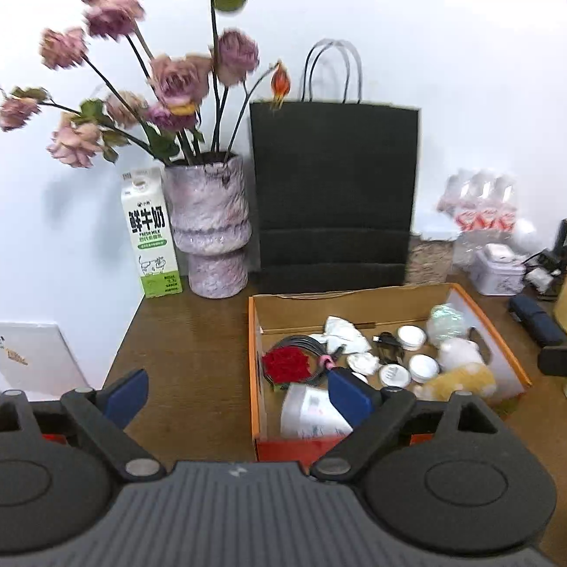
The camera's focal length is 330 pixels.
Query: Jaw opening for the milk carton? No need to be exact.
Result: 71 mm
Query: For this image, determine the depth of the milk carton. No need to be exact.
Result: 498 mm
